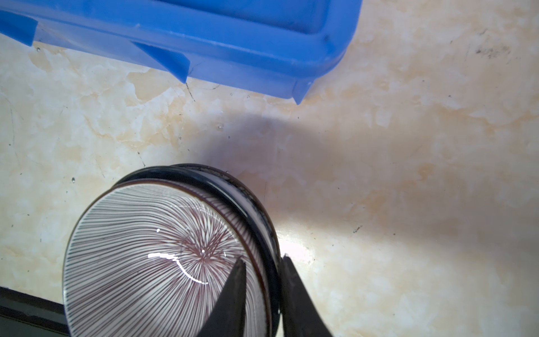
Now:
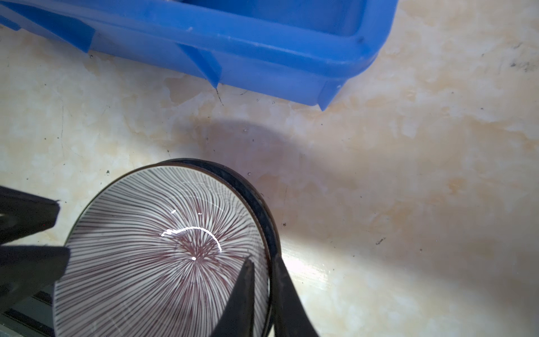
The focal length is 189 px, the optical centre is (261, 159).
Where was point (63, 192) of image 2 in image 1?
[24, 204]
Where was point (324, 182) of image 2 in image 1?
[302, 176]
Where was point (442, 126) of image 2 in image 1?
[414, 114]
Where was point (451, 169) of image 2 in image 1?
[421, 156]
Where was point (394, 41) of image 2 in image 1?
[368, 29]
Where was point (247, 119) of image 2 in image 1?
[221, 115]
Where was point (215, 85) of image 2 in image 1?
[183, 80]
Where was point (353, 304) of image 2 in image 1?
[333, 289]
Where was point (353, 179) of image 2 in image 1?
[331, 172]
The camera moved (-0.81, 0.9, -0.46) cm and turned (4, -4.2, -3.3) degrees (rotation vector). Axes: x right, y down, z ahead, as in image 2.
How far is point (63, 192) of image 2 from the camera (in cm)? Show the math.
In image 1: (24, 204)
Lens distortion: small
Without the rotation = (24, 204) rotated by (-4, 4.2, 3.3) degrees = (51, 201)
Parallax in x = 51 - 63 = -12 px
Pixels from centre = 51 - 261 = -210 px
Depth = (focal length * move right - pixels from centre * move ahead) / parallax = (189 * (-0.81) - (-210) * (-0.46)) / (-12) = (-153.09 - 96.6) / (-12) = -249.69 / (-12) = 20.8 cm
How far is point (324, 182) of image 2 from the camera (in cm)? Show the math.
In image 1: (302, 176)
Lens distortion: small
Without the rotation = (302, 176) rotated by (-4, 4.2, 3.3) degrees = (316, 193)
Parallax in y = 193 - 182 = 11 px
Pixels from centre = 193 - 159 = 34 px
Depth = (focal length * move down - pixels from centre * move ahead) / parallax = (189 * 0.9 - 34 * (-0.46)) / 11 = (170.1 - (-15.64)) / 11 = 185.74 / 11 = 16.9 cm
